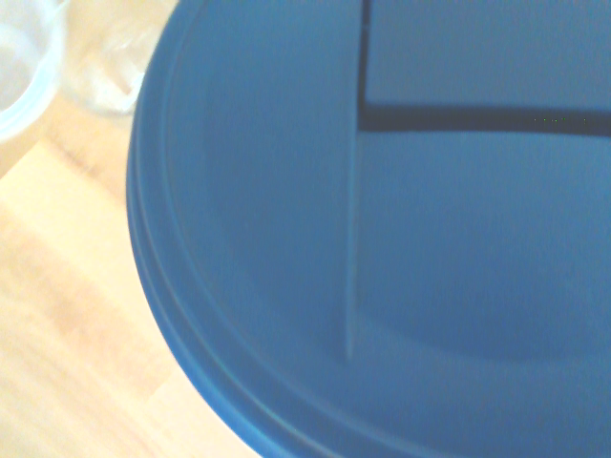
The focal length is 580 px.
the point at (81, 233) camera distance: 44.7 cm.
estimated depth of the point at (49, 186): 44.6 cm.
Euclidean the point at (49, 186)–the point at (51, 58): 9.9 cm.
the point at (142, 399) depth estimate: 44.5 cm.
